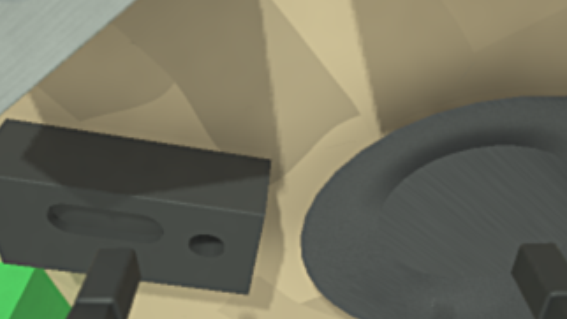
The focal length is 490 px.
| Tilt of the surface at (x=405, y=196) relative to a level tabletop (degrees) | 0 |
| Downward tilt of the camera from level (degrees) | 46 |
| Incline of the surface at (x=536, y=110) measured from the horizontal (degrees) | 24 |
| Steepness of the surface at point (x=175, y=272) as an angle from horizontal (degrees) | 0 |
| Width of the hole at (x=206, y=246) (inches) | 0.6 |
